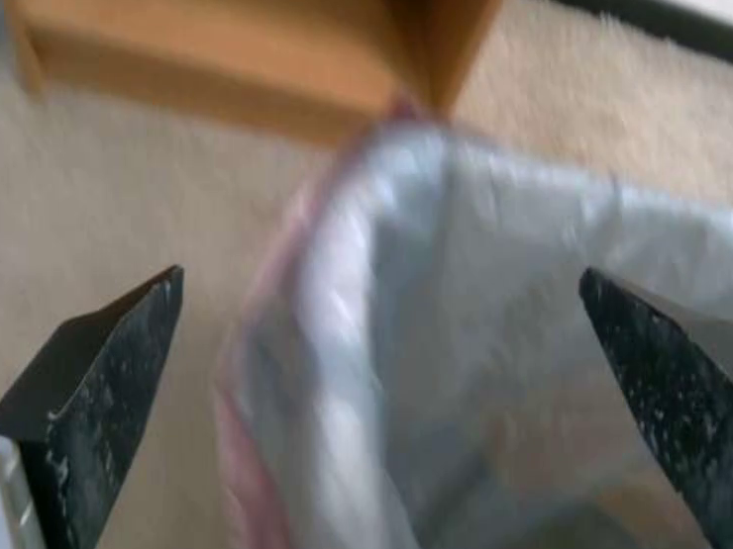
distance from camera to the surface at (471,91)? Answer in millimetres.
661 millimetres

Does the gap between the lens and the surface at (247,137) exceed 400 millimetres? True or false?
true

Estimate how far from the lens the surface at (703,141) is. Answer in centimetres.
80.5 centimetres

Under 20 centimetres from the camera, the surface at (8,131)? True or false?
false

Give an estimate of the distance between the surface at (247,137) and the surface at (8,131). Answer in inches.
8.1 inches

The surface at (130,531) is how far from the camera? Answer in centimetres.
30.9 centimetres

